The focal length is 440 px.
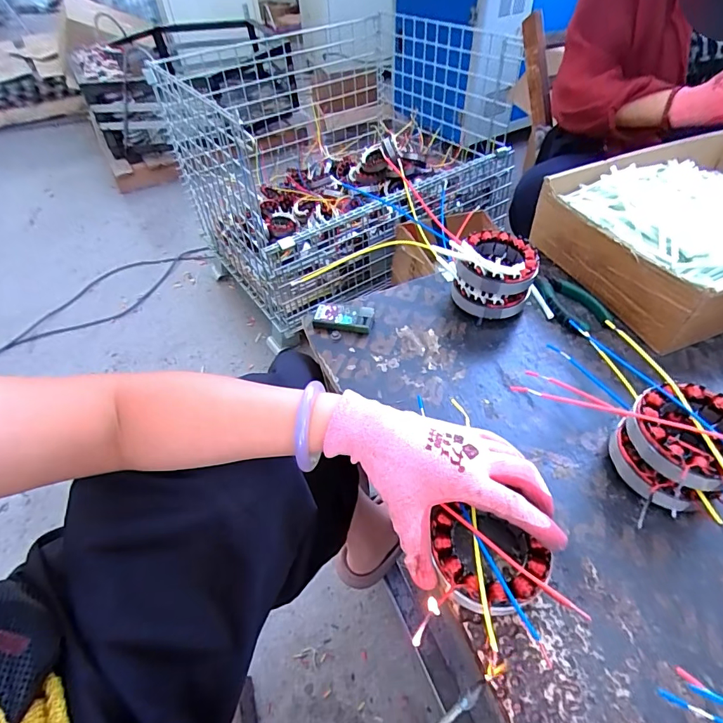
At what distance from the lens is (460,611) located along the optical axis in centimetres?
32.0

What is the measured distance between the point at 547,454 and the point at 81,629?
0.397 m

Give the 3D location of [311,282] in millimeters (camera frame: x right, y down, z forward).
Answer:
(-125, -195, 1096)

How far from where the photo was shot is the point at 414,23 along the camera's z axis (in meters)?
1.242

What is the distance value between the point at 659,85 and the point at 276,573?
930mm

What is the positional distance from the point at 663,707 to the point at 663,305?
0.339 metres

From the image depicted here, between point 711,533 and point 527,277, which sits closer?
point 711,533

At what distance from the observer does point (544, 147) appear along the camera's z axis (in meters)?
1.001

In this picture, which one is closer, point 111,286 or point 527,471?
point 527,471

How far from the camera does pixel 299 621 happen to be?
816 millimetres

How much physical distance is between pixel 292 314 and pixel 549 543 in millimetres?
947

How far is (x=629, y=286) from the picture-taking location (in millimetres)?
471

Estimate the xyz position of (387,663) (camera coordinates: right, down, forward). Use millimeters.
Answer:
(45, 517, 761)

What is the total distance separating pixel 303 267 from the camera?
1.078 m

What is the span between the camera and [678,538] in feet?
1.145

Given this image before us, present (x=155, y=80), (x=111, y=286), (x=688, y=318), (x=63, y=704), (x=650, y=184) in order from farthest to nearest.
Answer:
1. (x=111, y=286)
2. (x=155, y=80)
3. (x=650, y=184)
4. (x=688, y=318)
5. (x=63, y=704)

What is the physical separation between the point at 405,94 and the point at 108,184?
1.461m

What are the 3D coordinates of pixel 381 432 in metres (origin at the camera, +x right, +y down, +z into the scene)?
(0.014, 0.051, 0.314)

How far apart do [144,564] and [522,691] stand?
0.289m

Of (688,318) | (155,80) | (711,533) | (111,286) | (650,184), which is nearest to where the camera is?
(711,533)

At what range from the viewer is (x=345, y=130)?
170.6 cm

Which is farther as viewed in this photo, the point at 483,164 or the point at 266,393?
the point at 483,164

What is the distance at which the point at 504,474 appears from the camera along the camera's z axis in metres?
0.316
